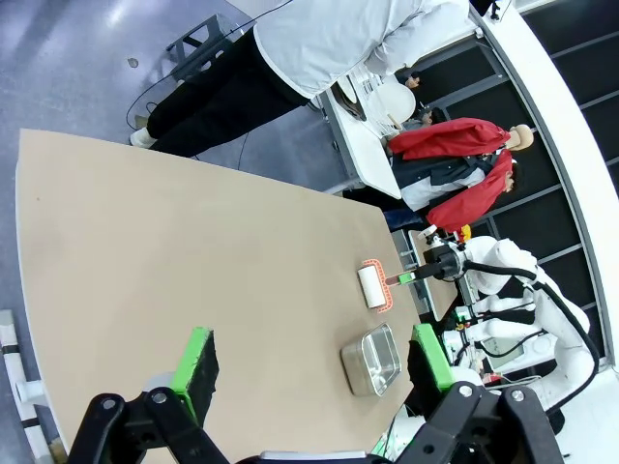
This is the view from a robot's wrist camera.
Query: How much further from the camera does pixel (103, 160) appear to be than pixel (73, 309)?
A. 4.5 cm B. 8.5 cm
Result: B
Query: Compare the depth of pixel (558, 72) and pixel (309, 163). Which is farther?
A. pixel (558, 72) B. pixel (309, 163)
Result: A
Query: I'd like to know how much farther pixel (216, 182) is than pixel (264, 421) from where the camera is.
A. 22.1 cm B. 15.2 cm C. 32.1 cm D. 10.5 cm
Result: D
Query: What's the range from the camera to pixel (611, 212)?
A. 39.3 cm B. 303.9 cm C. 153.7 cm D. 77.8 cm
Result: B
Query: In three-dimensional space, how far apart are pixel (73, 309) and pixel (103, 160)?
A. 9.3 cm B. 18.3 cm
Result: B
